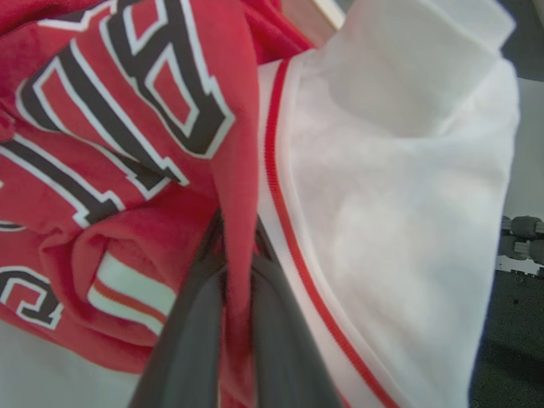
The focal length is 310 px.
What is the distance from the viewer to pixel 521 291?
34.4cm

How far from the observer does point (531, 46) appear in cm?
26.8

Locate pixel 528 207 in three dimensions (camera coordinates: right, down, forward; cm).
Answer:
(39.1, 0.4, 51.1)

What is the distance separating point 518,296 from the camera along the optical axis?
0.342 m

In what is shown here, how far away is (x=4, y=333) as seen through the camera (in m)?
0.123

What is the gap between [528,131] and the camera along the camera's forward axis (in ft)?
1.669

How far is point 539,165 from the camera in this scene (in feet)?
1.745

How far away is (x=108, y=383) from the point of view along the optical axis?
0.146m

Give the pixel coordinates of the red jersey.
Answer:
(108,127)

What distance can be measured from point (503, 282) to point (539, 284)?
0.031m

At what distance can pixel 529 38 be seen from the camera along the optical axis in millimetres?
263

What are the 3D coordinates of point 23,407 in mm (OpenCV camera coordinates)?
(-113, 95, 123)
